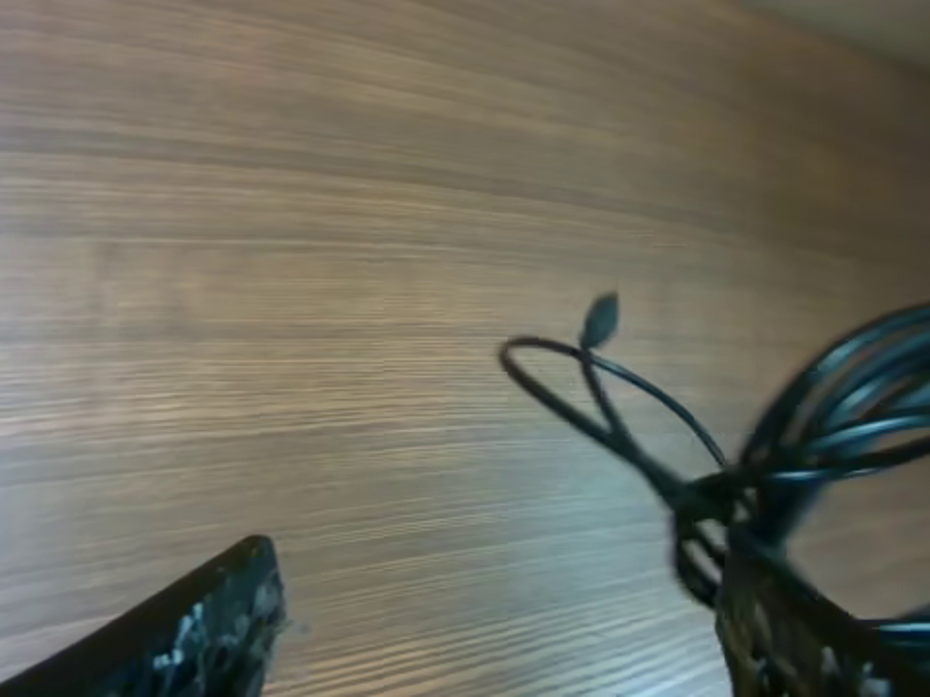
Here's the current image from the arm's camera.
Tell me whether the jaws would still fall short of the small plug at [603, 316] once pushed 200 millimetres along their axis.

Yes

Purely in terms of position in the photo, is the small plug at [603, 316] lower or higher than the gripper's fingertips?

Higher

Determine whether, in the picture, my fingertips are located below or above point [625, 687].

Above

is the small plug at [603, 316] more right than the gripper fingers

Yes

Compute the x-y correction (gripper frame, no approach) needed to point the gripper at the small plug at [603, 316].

Right by 69 millimetres; down by 110 millimetres

